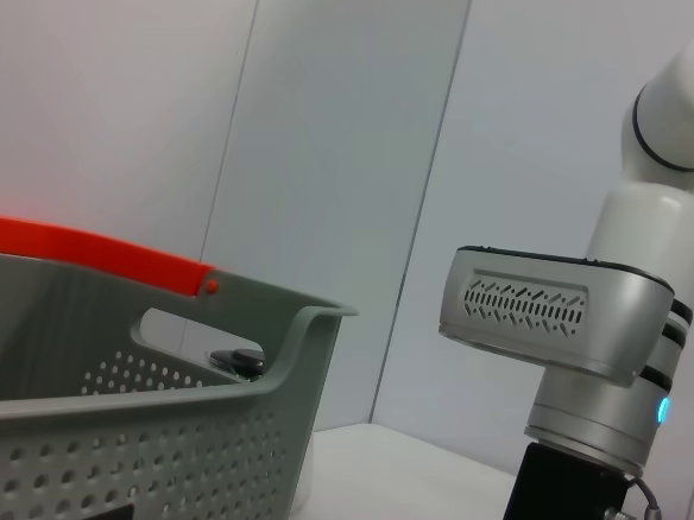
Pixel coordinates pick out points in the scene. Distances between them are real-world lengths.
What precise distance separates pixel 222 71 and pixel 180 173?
9.5 cm

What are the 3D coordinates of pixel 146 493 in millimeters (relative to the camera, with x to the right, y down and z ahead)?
(-76, 88, 274)

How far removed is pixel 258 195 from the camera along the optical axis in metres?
0.685

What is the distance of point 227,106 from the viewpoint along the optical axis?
0.628 m

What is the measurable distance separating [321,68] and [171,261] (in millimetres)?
322

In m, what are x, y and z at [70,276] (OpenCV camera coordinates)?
(-0.189, 0.011, 0.499)

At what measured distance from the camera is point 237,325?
17.68 inches

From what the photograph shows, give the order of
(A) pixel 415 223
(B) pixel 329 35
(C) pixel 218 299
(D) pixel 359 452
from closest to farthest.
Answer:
(C) pixel 218 299 < (B) pixel 329 35 < (D) pixel 359 452 < (A) pixel 415 223

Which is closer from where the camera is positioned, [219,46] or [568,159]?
[219,46]

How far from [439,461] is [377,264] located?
0.817 feet

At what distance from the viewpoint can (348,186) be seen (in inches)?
31.85

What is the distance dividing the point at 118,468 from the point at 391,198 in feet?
2.182

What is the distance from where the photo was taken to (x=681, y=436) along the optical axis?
31.88 inches

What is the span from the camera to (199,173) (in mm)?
616

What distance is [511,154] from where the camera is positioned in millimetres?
913

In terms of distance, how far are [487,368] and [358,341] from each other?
16.6cm

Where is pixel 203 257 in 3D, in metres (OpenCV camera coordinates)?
(-0.127, -0.003, 0.640)

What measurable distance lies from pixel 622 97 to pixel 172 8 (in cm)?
54.4

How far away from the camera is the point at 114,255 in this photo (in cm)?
49.6

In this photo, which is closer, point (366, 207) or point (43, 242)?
point (43, 242)

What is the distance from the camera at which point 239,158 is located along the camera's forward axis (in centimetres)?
65.2

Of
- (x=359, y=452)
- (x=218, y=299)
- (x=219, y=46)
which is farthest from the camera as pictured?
(x=359, y=452)

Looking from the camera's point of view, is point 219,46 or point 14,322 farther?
point 219,46
